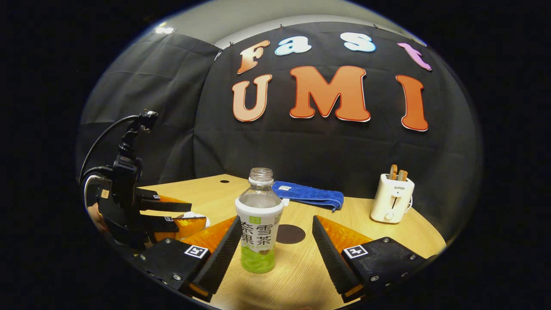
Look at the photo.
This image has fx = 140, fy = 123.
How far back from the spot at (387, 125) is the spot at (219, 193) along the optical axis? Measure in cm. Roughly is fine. 16 centimetres
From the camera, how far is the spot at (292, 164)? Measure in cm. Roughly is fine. 60 centimetres
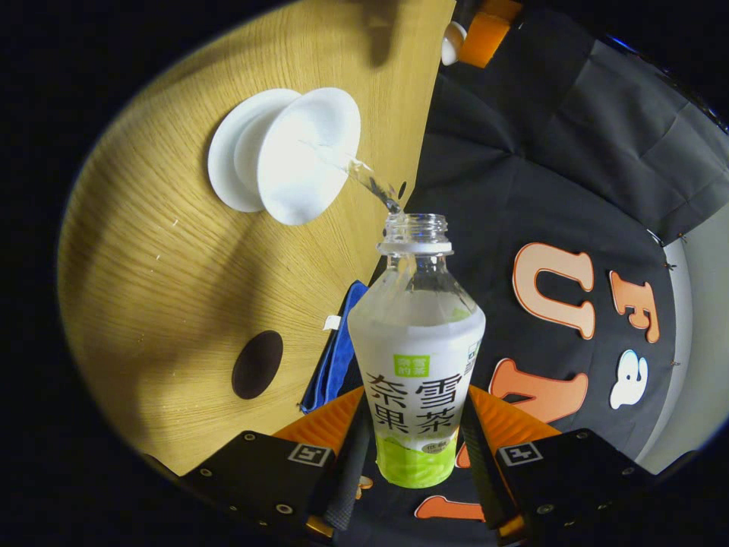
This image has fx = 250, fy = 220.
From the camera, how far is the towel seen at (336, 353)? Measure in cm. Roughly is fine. 46 centimetres
